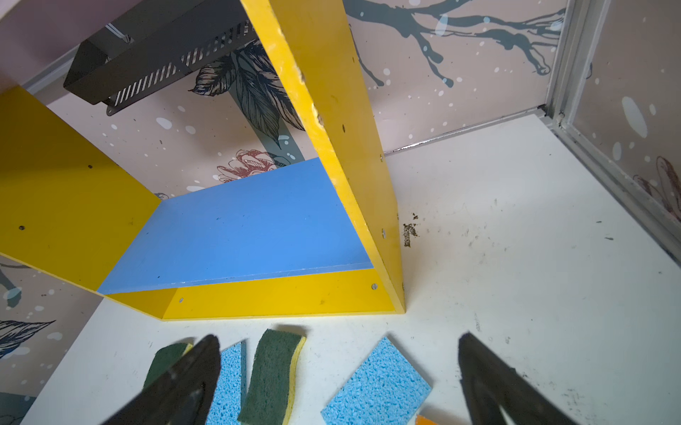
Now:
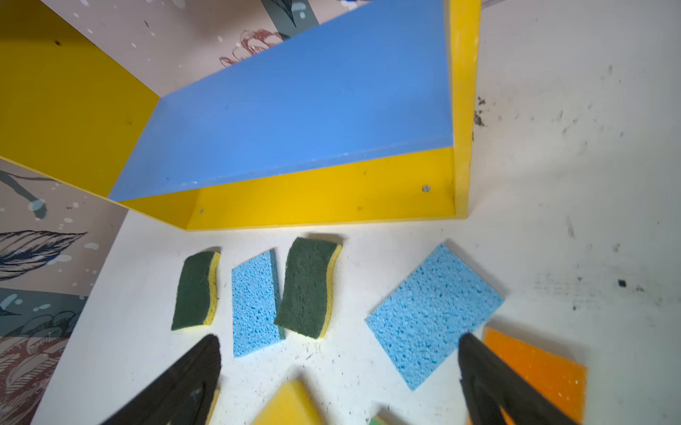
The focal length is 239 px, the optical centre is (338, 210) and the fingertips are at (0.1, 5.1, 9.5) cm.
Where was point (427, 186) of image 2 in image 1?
[375, 284]
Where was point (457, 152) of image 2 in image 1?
[378, 271]
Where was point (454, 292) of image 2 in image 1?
[394, 382]
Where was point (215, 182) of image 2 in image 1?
[201, 283]
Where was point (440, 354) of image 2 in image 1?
out of view
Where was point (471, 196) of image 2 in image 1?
[407, 294]
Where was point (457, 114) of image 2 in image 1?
[370, 253]
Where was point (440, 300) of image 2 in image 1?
[383, 390]
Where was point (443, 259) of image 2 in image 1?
[386, 351]
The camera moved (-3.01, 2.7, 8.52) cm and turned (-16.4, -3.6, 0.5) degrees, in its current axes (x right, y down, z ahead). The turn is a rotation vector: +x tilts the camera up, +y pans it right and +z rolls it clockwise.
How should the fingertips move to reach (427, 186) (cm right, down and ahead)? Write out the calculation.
Match in image 1: (375, 284)
Lens distortion: small
With the camera's turn undone = (375, 284) rotated by (16.4, 3.6, -0.5) degrees = (389, 213)
Parallax in x = 389 - 427 = -38 px
Pixels from centre = 389 - 338 = 51 px
Depth = (focal length * move right - pixels from centre * move ahead) / parallax = (239 * (-3.01) - 51 * 8.52) / (-38) = (-719.39 - 434.52) / (-38) = -1153.91 / (-38) = 30.4 cm
Right of the camera ≈ 11.2 cm
Down from the camera ≈ -2.8 cm
From the fingertips = (right, down, depth) - fingertips = (11.2, -2.8, 30.4) - (0.1, 5.1, 9.5) = (11.1, -7.9, 20.9) cm
Would closing now pinch that exact spot? no
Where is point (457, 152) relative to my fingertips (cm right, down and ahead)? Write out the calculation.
Match in image 1: (378, 271)
Lens distortion: small
With the camera's turn undone = (378, 271) rotated by (16.4, 3.6, -0.5) degrees = (392, 201)
Parallax in x = 392 - 457 = -65 px
Pixels from centre = 392 - 338 = 54 px
Depth = (focal length * move right - pixels from centre * move ahead) / parallax = (239 * (-3.01) - 54 * 8.52) / (-65) = (-719.39 - 460.08) / (-65) = -1179.47 / (-65) = 18.1 cm
Right of the camera ≈ 9.0 cm
Down from the camera ≈ -4.1 cm
From the fingertips = (right, down, depth) - fingertips = (9.0, -4.1, 18.1) - (0.1, 5.1, 9.5) = (8.9, -9.2, 8.6) cm
Would closing now pinch that exact spot? no
